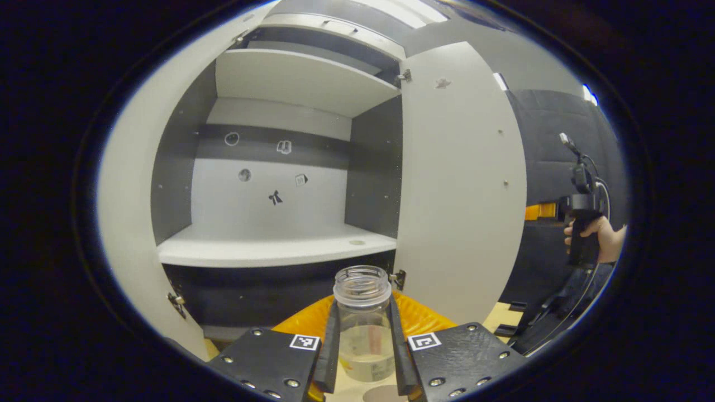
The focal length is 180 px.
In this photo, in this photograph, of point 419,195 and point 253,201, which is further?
point 253,201

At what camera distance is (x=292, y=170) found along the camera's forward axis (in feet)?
1.695

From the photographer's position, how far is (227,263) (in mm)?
201

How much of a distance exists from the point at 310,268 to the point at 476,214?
521mm

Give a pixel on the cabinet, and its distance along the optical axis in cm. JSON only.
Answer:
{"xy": [279, 185], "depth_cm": 49.7}

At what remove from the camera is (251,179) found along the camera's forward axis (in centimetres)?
44.4

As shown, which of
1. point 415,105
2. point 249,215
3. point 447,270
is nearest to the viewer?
point 447,270

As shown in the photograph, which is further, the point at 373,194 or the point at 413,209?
the point at 373,194

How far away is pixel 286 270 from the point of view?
50.6 cm

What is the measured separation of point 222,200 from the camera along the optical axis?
39.7 cm

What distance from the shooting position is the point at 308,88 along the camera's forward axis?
1.300 ft

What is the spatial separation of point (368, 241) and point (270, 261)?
8.96 inches

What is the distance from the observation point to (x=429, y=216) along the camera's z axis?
330 mm

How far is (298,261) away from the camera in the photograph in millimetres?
267

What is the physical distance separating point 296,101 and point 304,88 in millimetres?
90

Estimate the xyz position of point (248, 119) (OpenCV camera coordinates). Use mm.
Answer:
(-328, -291, 406)

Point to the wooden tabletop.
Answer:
[346,386]

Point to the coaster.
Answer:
(386, 395)

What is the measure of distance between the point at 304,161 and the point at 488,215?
518 millimetres

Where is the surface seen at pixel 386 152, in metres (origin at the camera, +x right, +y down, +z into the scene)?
(0.079, -0.161, 0.468)
